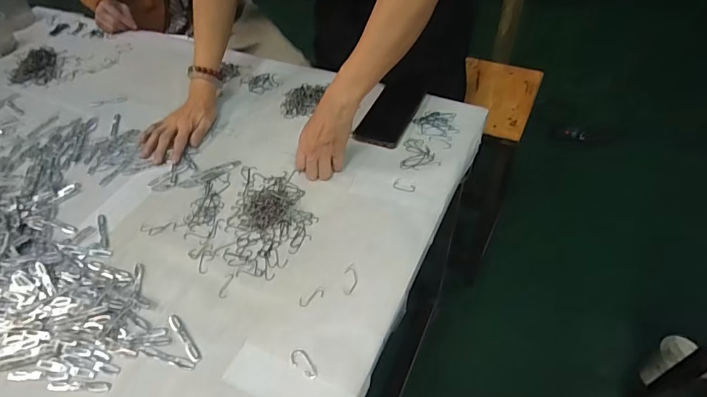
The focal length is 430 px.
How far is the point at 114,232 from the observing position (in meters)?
0.628

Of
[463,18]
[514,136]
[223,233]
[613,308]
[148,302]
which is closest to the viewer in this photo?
[148,302]

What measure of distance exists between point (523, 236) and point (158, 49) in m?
1.325

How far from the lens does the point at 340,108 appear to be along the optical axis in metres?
0.614

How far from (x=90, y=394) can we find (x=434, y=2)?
0.624 m

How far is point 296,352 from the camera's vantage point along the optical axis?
485 millimetres

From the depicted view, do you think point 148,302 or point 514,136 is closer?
point 148,302

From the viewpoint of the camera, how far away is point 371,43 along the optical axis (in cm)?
58.1

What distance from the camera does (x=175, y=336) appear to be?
511mm

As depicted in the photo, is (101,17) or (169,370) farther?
(101,17)

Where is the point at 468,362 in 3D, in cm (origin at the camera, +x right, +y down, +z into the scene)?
(41.1, 59.0, 156.2)

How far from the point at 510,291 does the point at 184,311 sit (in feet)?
4.353

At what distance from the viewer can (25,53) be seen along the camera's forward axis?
0.990 m

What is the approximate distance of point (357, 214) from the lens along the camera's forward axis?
2.040 ft

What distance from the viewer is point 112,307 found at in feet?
1.738

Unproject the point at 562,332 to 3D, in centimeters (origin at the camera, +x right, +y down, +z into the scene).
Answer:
(68.3, 43.9, 142.0)

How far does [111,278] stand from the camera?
57.0 cm

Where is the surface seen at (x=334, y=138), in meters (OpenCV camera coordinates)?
(-0.029, -0.089, 0.642)

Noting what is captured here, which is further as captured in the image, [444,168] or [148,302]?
[444,168]

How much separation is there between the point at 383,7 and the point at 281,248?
34.8cm

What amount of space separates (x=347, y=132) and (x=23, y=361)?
490mm

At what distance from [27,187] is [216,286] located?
1.310 feet

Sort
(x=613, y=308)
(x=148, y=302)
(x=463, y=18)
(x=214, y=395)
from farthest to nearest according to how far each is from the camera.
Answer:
(x=613, y=308) → (x=463, y=18) → (x=148, y=302) → (x=214, y=395)
